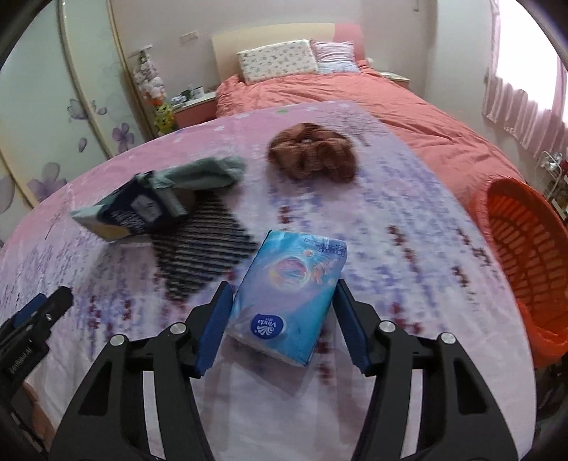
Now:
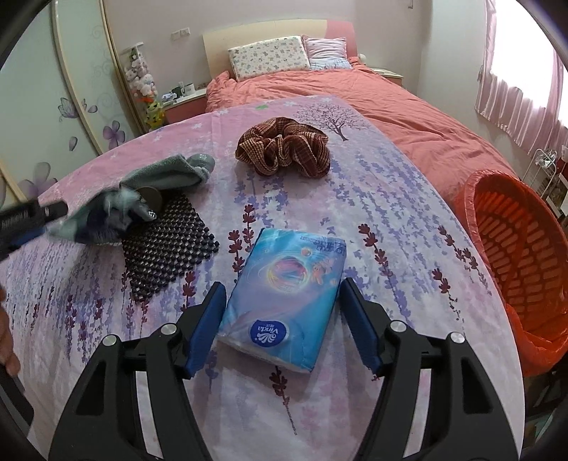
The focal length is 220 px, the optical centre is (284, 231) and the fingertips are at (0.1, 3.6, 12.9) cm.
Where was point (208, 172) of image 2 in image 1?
[241, 174]
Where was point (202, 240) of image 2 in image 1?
[241, 240]
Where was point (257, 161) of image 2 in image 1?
[291, 165]
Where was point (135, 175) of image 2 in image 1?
[167, 174]
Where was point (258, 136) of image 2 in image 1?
[289, 141]
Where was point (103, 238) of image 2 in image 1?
[130, 238]
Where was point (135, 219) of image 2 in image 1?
[167, 219]
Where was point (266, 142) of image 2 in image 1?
[297, 146]
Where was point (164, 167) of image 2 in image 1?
[198, 168]
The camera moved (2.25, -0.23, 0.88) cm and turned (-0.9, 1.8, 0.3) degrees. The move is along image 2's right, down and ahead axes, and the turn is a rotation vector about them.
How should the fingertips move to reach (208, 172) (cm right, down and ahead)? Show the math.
Match in image 1: (241, 174)
Lens distortion: too large to triangulate
Depth by eye ≈ 17.9 cm
Right of the camera ≈ -6.6 cm
Down from the camera ≈ -5.2 cm
From the fingertips = (right, down, depth) - fingertips = (-6.6, -5.2, 17.9) - (0.1, 3.6, 12.9) = (-6.7, -8.8, 5.0) cm
Is that point where the fingertips would close? no
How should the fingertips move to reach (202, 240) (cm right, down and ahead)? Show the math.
Match in image 1: (241, 240)
Lens distortion: too large to triangulate
Depth by eye ≈ 15.2 cm
Right of the camera ≈ -5.9 cm
Down from the camera ≈ 0.7 cm
From the fingertips = (right, down, depth) - fingertips = (-5.9, 0.7, 15.2) - (0.1, 3.6, 12.9) = (-6.0, -2.9, 2.3) cm
Is that point where the fingertips would close? no
